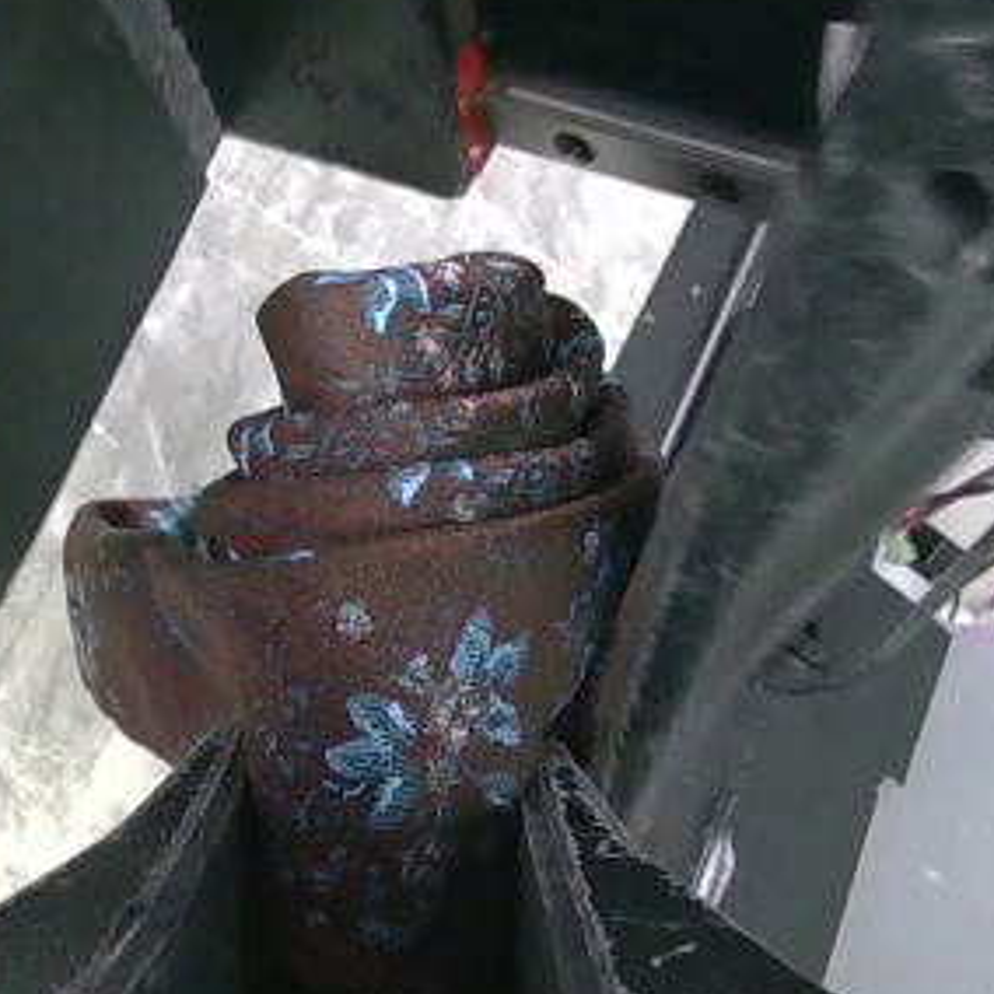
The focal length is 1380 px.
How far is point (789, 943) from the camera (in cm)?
43.2
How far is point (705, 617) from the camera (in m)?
0.13
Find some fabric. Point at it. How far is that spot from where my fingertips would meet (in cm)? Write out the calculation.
Where the fingertips would meet: at (399, 763), depth ≈ 14.9 cm
Fabric: at (393, 593), depth ≈ 11.9 cm
Forward = object depth − fingertip depth = 11.9 − 14.9 = -3.0 cm
Right of the fingertips ≈ 0.1 cm
Down from the fingertips ≈ -1.8 cm
Total distance = √(forward² + right² + down²) = √((-3.0)² + 0.1² + (-1.8)²) = 3.5 cm
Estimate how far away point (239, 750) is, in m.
0.13
